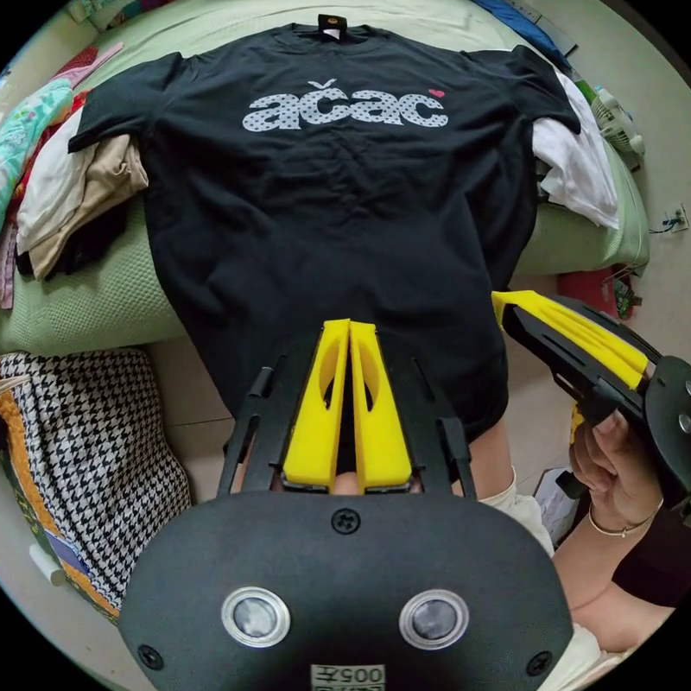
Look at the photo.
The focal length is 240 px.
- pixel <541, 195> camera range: 28 centimetres
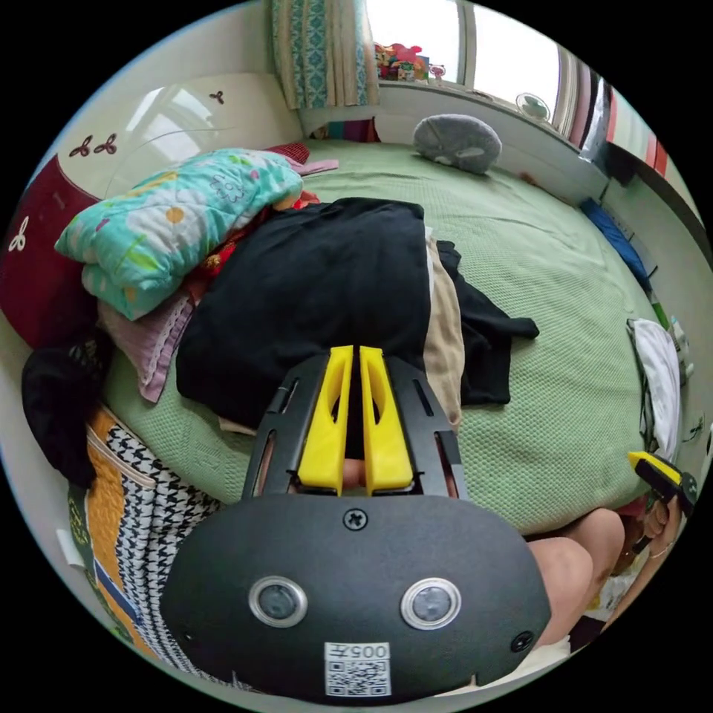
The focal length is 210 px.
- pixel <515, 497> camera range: 21 centimetres
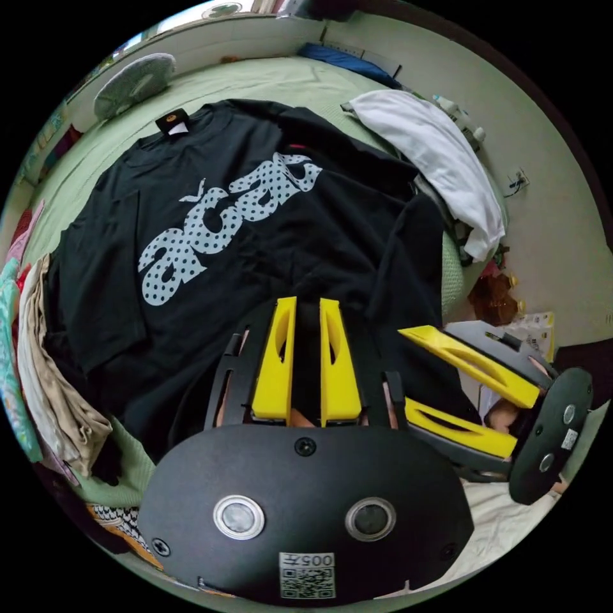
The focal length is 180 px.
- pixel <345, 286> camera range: 22 centimetres
